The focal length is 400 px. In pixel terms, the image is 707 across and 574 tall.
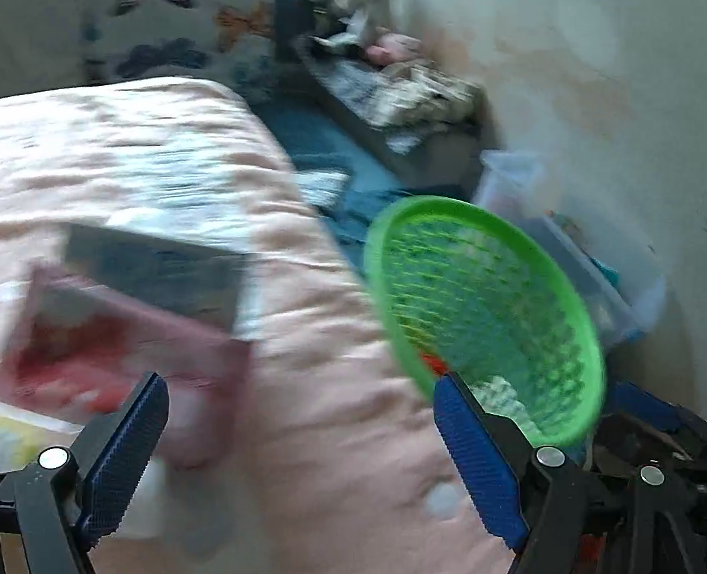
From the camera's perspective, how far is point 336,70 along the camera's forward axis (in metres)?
1.105

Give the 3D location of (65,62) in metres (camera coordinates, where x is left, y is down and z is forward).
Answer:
(0.705, -0.572, 0.695)

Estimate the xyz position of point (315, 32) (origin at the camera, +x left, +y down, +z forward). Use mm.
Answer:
(103, -862, 1163)

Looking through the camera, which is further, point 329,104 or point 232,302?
point 329,104

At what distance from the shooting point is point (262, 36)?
101.6 centimetres

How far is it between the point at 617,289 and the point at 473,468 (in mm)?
935

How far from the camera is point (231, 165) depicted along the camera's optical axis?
350 mm

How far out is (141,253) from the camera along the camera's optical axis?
0.587 ft

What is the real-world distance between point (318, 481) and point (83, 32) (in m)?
1.116

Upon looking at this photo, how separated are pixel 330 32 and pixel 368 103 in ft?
1.279

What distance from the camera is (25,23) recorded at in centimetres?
56.5

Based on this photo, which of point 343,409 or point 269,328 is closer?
point 343,409

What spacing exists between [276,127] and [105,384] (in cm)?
101.1

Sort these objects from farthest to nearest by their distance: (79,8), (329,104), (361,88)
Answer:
1. (329,104)
2. (361,88)
3. (79,8)

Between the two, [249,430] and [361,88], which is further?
[361,88]

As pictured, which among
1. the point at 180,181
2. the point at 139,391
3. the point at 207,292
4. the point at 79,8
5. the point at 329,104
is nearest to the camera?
the point at 139,391

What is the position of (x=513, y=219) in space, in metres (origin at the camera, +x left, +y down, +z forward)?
(-0.297, -0.119, 0.689)

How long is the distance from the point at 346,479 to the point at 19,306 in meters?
0.193

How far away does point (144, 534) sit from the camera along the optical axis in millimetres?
134

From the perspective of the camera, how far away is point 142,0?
28.83 inches

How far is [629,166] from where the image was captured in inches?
28.23

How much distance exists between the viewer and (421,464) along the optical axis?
221 millimetres

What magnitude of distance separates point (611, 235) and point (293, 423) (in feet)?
2.906
